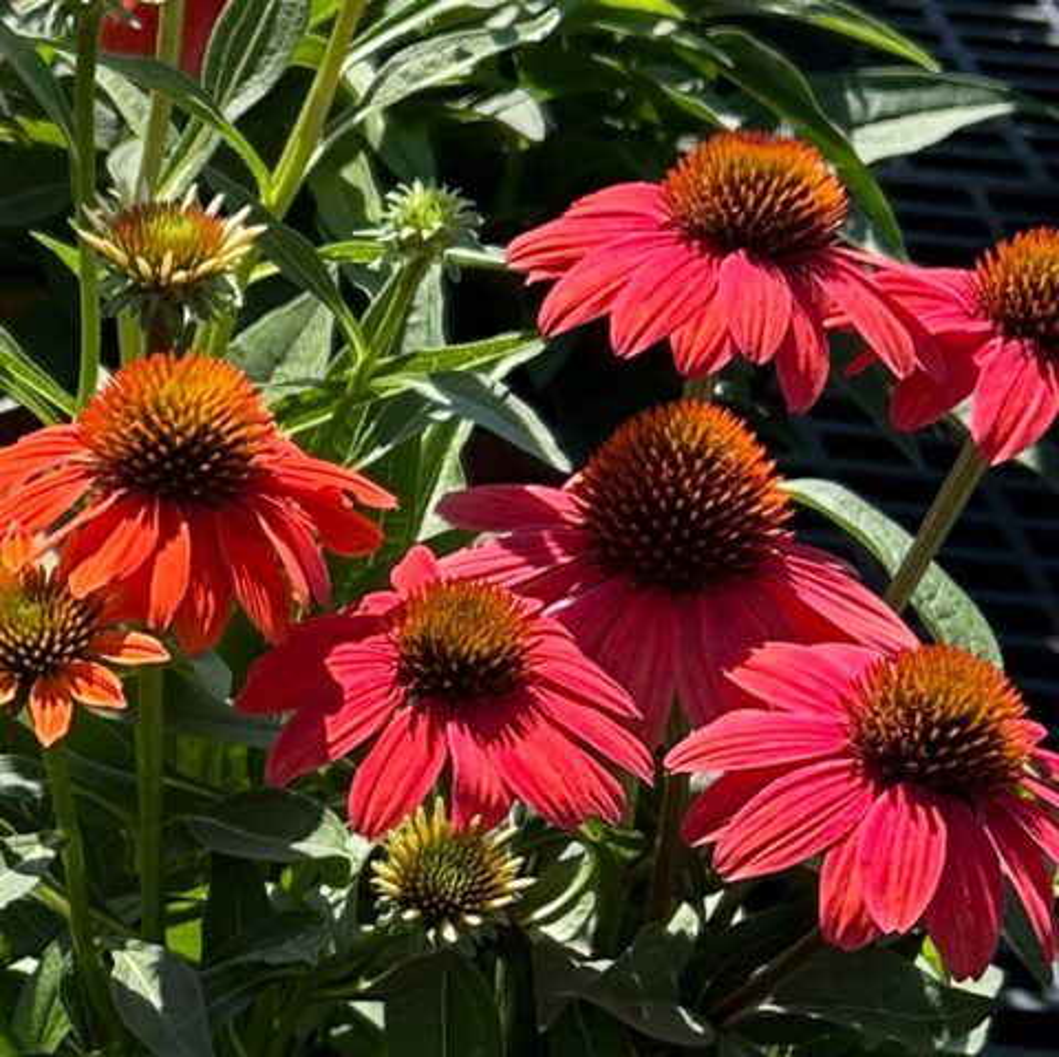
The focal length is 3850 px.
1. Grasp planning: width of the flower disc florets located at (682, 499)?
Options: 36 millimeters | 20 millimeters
36 millimeters
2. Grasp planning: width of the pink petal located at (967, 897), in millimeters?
10 millimeters
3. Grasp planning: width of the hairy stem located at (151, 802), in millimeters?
4 millimeters
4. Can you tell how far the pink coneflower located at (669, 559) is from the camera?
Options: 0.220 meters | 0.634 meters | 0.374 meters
0.634 meters
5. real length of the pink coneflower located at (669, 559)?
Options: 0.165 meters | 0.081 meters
0.081 meters
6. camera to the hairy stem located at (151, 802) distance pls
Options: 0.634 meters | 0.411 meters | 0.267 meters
0.634 meters
